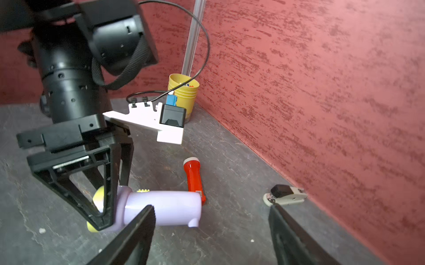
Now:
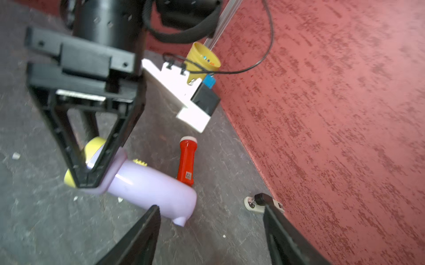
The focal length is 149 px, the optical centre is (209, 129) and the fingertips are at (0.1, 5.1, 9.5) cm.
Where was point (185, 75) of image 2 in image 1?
[149, 105]
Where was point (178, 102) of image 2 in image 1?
[153, 129]
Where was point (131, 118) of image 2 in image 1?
[115, 160]
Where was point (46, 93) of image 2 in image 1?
[47, 171]
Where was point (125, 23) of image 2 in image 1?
[84, 93]
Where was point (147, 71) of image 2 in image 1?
[115, 119]
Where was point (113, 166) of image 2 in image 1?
[120, 202]
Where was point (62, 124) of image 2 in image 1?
[67, 189]
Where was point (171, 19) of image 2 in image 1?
[117, 68]
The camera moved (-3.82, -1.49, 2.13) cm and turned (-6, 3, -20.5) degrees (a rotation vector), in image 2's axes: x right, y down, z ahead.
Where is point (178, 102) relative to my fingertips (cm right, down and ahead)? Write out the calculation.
In image 1: (153, 129)
Lens distortion: small
Without the rotation = (153, 129) rotated by (6, -3, 20.5) degrees = (150, 92)
Disparity in x = 150 − 178 = -28 px
Pixels from centre = 150 − 209 = -59 px
Depth = (focal length × move right − pixels from centre × move ahead) / disparity = (149 × (-3.82) − (-59) × 2.13) / (-28) = (-569.18 − (-125.67)) / (-28) = -443.51 / (-28) = 15.8 cm
Right of the camera ≈ -3.3 cm
Down from the camera ≈ -2.7 cm
From the fingertips = (right, down, depth) − fingertips = (-3.3, -2.7, 15.8) − (0.1, 5.1, 9.5) = (-3.4, -7.8, 6.3) cm
Between the fingers? no
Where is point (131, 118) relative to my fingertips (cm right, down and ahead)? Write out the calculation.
In image 1: (115, 160)
Lens distortion: small
Without the rotation = (115, 160) rotated by (6, -3, 20.5) degrees = (102, 108)
Disparity in x = 102 − 131 = -29 px
Pixels from centre = 102 − 209 = -107 px
Depth = (focal length × move right − pixels from centre × move ahead) / disparity = (149 × (-3.82) − (-107) × 2.13) / (-29) = (-569.18 − (-227.91)) / (-29) = -341.27 / (-29) = 11.8 cm
Right of the camera = (x − centre x) × depth / focal length = (131 − 209) × 11.8 / 149 = -6.2 cm
Down from the camera = (y − centre y) × depth / focal length = (118 − 129) × 11.8 / 149 = -0.9 cm
From the fingertips = (right, down, depth) − fingertips = (-6.2, -0.9, 11.8) − (0.1, 5.1, 9.5) = (-6.3, -6.0, 2.3) cm
Between the fingers? no
